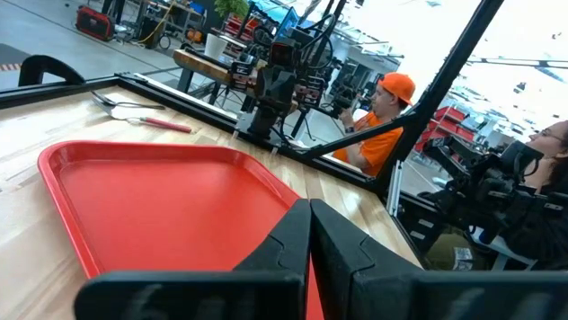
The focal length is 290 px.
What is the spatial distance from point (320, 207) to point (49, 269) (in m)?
0.275

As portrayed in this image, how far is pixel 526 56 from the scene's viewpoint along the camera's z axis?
3858 millimetres

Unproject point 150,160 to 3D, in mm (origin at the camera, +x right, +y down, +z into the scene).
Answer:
(-215, 1, 468)

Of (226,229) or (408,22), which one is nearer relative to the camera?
(226,229)

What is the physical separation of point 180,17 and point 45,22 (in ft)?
6.037

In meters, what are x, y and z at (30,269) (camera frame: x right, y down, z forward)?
(-0.214, 0.092, 0.243)

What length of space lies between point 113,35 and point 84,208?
213.56 inches

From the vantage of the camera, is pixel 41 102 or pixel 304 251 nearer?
pixel 304 251

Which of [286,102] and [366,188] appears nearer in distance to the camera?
[286,102]

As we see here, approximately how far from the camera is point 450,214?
33.81 inches

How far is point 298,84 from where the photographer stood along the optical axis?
1.915 ft

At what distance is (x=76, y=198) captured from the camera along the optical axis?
33.6cm

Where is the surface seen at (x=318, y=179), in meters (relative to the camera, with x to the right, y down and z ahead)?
(0.087, 0.049, 0.734)

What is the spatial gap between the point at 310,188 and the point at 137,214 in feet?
1.297

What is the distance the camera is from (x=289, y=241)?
7.1 centimetres

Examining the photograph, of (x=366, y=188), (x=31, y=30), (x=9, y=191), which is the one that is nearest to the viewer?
(x=9, y=191)

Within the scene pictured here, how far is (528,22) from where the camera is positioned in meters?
3.692

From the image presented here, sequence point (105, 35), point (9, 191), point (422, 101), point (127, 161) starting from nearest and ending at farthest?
point (9, 191) < point (127, 161) < point (422, 101) < point (105, 35)

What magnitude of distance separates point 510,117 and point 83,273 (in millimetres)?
5146

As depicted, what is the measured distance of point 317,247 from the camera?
87 millimetres

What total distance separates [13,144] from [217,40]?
70.20 inches

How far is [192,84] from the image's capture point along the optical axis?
2179 millimetres

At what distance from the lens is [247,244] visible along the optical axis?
0.387 metres
